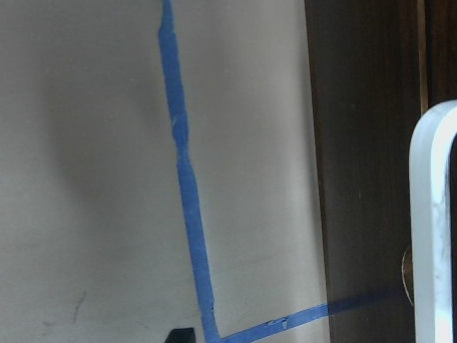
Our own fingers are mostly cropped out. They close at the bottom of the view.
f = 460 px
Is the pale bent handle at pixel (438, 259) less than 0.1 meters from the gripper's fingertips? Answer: Yes.
